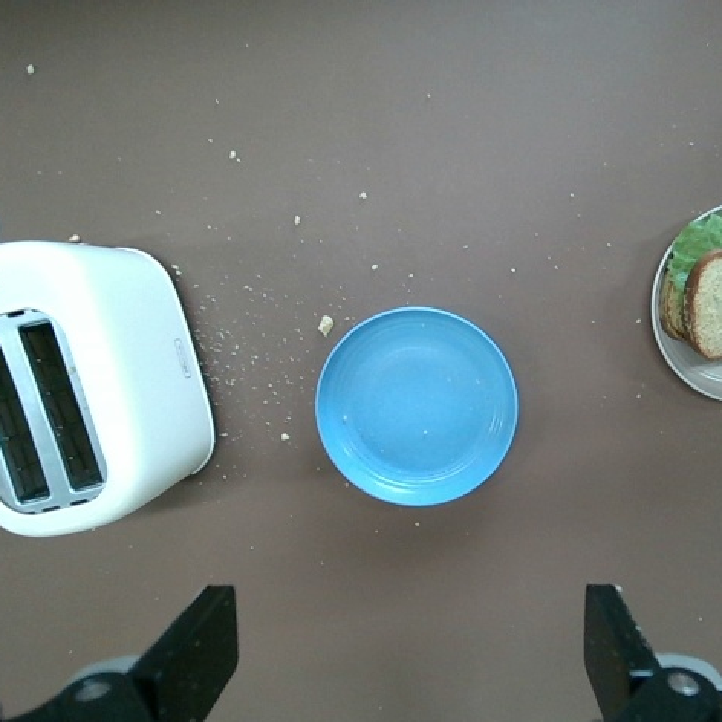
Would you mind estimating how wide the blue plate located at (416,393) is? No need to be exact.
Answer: That'd be about 20 centimetres.
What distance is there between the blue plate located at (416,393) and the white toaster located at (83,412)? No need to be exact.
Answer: Straight line: 29 centimetres.
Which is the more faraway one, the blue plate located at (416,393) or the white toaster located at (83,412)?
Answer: Looks like the blue plate.
